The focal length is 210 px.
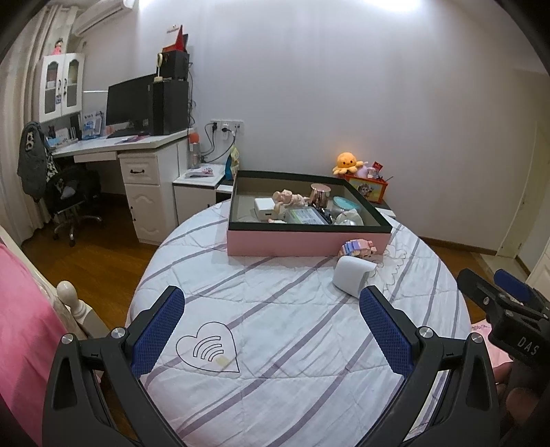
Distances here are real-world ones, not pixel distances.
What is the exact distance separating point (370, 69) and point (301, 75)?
500 millimetres

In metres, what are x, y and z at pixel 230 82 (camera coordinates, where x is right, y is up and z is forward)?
(-0.273, 1.004, 1.210)

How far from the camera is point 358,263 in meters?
0.260

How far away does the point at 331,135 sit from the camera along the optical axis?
135.4 cm

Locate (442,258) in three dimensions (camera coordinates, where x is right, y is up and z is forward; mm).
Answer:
(1679, -306, 1538)

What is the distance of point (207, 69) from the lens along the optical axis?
1.158 m

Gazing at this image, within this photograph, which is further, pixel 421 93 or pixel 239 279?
pixel 421 93

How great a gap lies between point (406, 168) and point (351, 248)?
153.6 cm

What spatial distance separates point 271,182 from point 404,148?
4.607 ft

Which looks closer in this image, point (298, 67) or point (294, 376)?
point (294, 376)

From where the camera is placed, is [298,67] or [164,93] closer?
[164,93]

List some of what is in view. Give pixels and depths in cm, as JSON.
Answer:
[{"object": "white heart-shaped fan", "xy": [352, 279], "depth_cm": 26.1}, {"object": "heart logo", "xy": [208, 347], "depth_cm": 18.6}, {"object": "white charger", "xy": [265, 206], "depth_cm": 40.3}, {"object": "striped quilt", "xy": [275, 344], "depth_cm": 19.9}, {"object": "monitor", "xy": [131, 107], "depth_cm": 116.4}, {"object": "rose-gold jar", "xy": [320, 194], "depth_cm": 43.5}]

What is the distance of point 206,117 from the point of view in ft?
4.449

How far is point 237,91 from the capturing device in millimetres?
1245

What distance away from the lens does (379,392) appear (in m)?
0.146

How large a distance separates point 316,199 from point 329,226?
14.9cm

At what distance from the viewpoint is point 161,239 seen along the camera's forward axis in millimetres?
1311

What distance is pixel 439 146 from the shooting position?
1.231 meters
